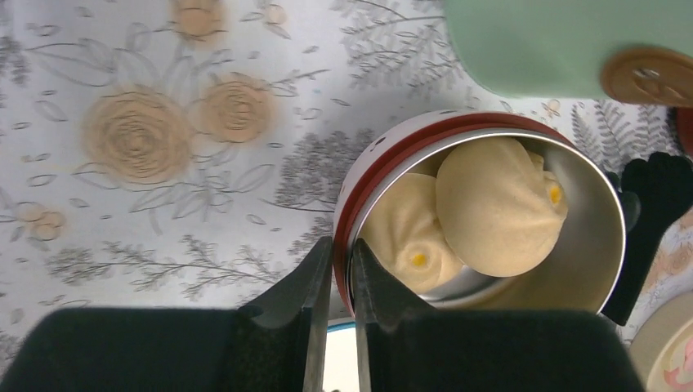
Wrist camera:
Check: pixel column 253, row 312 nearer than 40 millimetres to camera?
No.
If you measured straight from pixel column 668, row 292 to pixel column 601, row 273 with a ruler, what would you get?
About 238 millimetres.
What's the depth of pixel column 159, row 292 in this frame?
About 165 millimetres.
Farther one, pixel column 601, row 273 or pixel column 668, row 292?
Pixel column 668, row 292.
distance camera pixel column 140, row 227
About 154 millimetres.
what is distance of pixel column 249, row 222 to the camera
About 169 millimetres.
